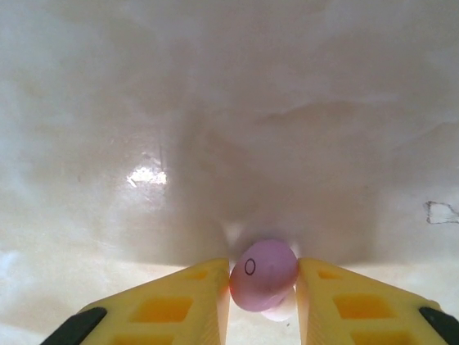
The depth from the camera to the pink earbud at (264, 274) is 8.5 cm.
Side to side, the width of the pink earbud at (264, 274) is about 2.1 cm.
